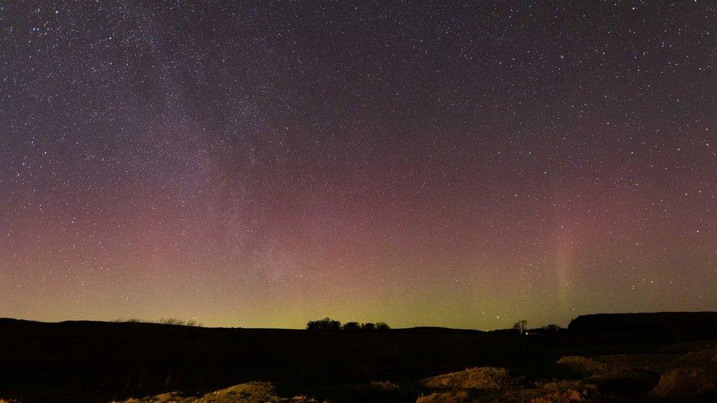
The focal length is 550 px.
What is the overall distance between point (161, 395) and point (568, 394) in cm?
1253

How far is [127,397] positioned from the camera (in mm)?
20969

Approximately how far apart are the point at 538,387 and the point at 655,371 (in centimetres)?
467

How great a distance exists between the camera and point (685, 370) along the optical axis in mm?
12742

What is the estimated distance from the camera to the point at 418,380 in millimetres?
20234

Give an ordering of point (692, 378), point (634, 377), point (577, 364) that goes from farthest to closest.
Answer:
point (577, 364) → point (634, 377) → point (692, 378)

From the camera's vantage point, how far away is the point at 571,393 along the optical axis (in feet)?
39.5

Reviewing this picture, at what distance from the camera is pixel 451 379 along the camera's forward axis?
17.8 m

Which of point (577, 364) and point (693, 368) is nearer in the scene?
point (693, 368)

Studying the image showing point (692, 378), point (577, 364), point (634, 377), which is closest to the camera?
point (692, 378)

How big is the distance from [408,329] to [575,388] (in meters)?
62.1

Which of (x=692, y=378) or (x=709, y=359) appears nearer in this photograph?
(x=692, y=378)

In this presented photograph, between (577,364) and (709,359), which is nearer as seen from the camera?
(709,359)

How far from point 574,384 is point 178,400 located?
1125cm

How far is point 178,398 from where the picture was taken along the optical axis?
1683 centimetres

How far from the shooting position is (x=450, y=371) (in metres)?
26.3

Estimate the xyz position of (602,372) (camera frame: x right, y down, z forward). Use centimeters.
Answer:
(809, 567, 1812)

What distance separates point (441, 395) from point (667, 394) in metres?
5.14

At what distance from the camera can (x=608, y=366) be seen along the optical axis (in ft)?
64.4

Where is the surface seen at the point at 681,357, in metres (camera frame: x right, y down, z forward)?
(11.42, 5.54, 19.38)

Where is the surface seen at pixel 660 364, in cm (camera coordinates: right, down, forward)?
(1084, 586, 1969)

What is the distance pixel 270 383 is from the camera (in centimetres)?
1859

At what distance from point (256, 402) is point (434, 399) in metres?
5.05
